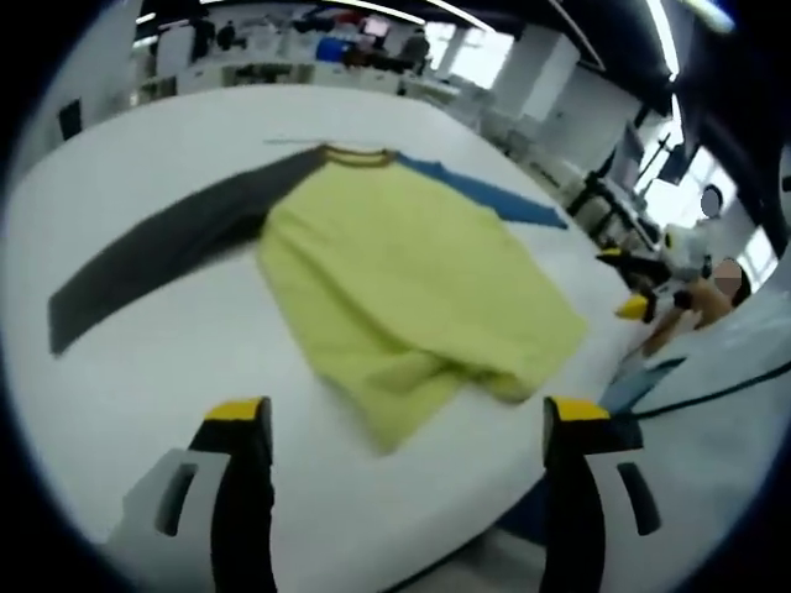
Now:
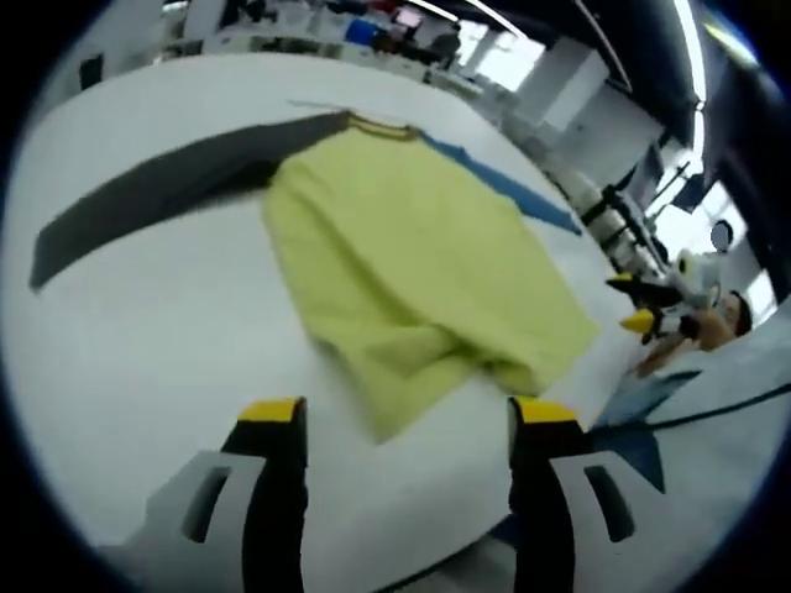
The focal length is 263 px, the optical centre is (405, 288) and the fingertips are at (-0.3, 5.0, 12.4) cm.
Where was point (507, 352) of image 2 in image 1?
[491, 364]
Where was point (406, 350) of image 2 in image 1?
[398, 374]
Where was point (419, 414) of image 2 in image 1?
[416, 427]
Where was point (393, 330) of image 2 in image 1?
[387, 359]
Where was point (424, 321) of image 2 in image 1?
[413, 348]
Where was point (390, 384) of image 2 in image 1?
[388, 405]
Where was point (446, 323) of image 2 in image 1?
[432, 347]
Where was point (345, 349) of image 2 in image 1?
[345, 380]
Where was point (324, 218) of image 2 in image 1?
[313, 261]
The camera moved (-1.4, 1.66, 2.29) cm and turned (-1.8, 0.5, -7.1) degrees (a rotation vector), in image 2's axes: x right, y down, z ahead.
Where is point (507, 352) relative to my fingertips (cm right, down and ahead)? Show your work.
Same point in image 1: (491, 364)
Lens distortion: small
With the camera's turn undone = (491, 364) rotated by (1.8, -0.5, 7.1) degrees = (478, 365)
Disparity in x = 478 - 507 = -29 px
Pixels from centre = 478 - 405 = 73 px
Depth = (focal length × move right - pixels from centre × move ahead) / disparity = (263 × (-1.4) - 73 × 2.29) / (-29) = (-368.2 - 167.17) / (-29) = -535.37 / (-29) = 18.5 cm
Right of the camera ≈ 7.7 cm
Down from the camera ≈ 4.8 cm
Offset = (right, down, depth) - fingertips = (7.7, 4.8, 18.5) - (-0.3, 5.0, 12.4) = (8.0, -0.2, 6.1) cm
Between the fingers? no
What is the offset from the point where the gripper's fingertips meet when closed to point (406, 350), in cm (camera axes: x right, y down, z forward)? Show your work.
Same point in image 1: (398, 374)
Lens distortion: small
With the camera's turn undone = (398, 374) rotated by (1.8, -0.5, 7.1) degrees = (386, 363)
Disparity in x = 386 - 406 = -20 px
Pixels from centre = 386 - 405 = -19 px
Depth = (focal length × move right - pixels from centre × move ahead) / disparity = (263 × (-1.4) - (-19) × 2.29) / (-20) = (-368.2 - (-43.51)) / (-20) = -324.69 / (-20) = 16.2 cm
Right of the camera = (x - centre x) × depth / focal length = (406 - 405) × 16.2 / 263 = 0.1 cm
Down from the camera = (y - centre y) × depth / focal length = (350 - 288) × 16.2 / 263 = 3.8 cm
Offset = (right, down, depth) - fingertips = (0.1, 3.8, 16.2) - (-0.3, 5.0, 12.4) = (0.4, -1.2, 3.8) cm
Between the fingers? no
